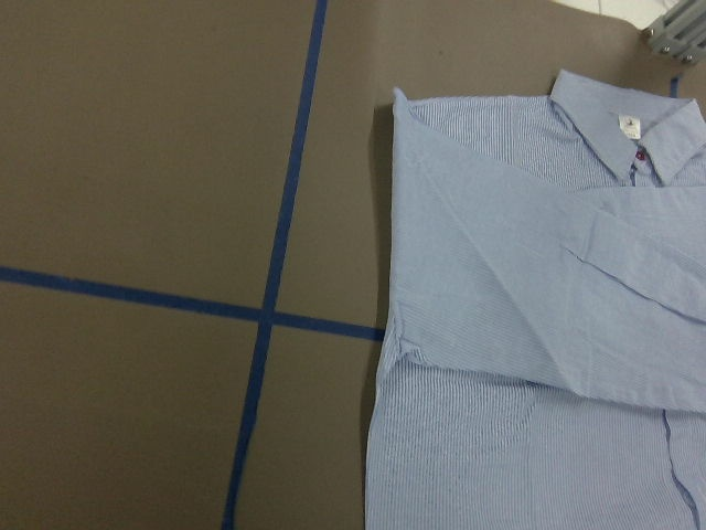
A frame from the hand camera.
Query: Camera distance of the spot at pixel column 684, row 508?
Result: 40.9cm
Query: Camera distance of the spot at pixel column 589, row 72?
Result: 53.8cm
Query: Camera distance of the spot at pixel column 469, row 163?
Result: 45.9cm
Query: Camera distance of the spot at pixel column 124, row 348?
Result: 33.9cm
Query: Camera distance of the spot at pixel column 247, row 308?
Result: 36.9cm
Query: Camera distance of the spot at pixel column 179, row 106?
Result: 40.2cm
